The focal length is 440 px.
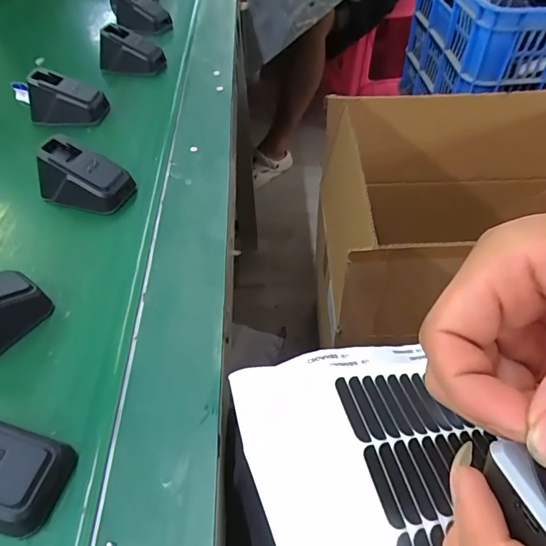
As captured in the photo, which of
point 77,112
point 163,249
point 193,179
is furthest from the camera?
point 77,112

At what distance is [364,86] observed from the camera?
156.5 cm

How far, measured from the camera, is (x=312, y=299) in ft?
3.718

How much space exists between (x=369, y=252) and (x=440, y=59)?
562 millimetres

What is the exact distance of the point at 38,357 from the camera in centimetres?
26.0

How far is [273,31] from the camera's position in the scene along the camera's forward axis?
0.826m

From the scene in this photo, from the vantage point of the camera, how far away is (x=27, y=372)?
0.253m

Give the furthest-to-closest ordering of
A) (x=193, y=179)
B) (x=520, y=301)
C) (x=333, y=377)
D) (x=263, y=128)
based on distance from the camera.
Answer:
(x=263, y=128) > (x=193, y=179) > (x=333, y=377) > (x=520, y=301)

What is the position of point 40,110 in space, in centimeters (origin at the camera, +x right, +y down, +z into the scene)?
(-22.4, -15.6, 42.2)

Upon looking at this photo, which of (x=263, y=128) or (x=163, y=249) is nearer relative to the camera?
(x=163, y=249)

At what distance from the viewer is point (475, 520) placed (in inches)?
4.91

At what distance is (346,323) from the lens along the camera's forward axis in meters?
0.642

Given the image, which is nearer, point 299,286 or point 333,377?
point 333,377

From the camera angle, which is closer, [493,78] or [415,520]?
[415,520]

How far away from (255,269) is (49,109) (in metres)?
0.810

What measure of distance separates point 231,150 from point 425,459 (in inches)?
11.09

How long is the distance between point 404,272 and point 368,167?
33.5 cm

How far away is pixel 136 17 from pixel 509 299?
1.978ft

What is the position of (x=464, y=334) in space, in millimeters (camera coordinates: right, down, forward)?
(64, 21, 147)

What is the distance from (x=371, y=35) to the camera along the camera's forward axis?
1.363 m

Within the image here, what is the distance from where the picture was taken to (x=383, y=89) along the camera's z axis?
157.1 cm

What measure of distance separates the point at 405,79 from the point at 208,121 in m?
0.821

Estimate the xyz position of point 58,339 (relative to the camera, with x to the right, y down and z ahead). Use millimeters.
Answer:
(-130, 41, 266)
